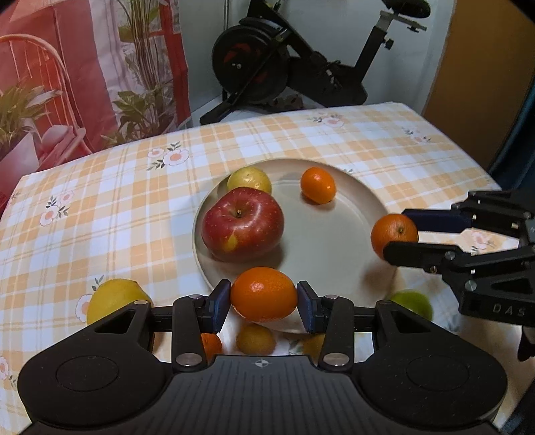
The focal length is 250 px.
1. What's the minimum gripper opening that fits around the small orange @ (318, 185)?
3.9 cm
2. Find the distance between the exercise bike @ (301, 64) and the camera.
100.7 cm
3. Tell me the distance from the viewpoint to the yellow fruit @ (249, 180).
23.7 cm
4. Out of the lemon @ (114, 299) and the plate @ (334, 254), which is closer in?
the lemon
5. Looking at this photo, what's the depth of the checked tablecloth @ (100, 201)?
28.1 cm
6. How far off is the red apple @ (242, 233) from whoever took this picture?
18.9 cm
